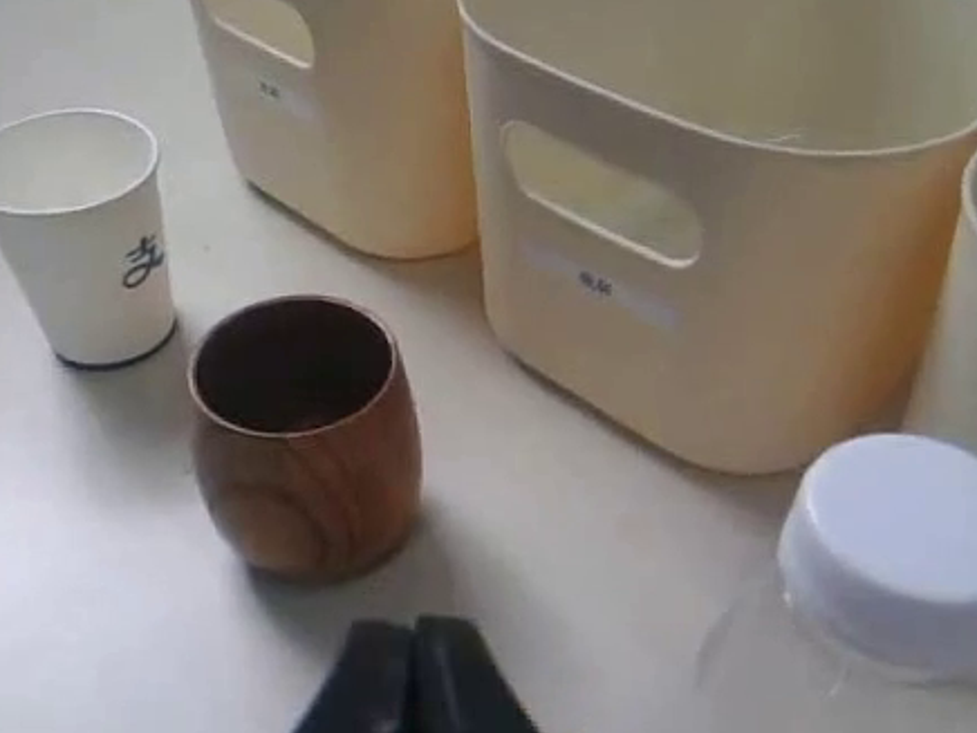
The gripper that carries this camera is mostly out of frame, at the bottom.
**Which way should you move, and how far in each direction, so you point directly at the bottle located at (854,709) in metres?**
Right by 0.081 meters; down by 0.052 meters.

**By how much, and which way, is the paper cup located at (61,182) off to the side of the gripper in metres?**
Left by 0.143 meters.

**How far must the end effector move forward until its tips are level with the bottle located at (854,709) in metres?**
0.069 meters.

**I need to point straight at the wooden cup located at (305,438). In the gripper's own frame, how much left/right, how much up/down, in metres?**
Left by 0.030 meters; down by 0.048 meters.

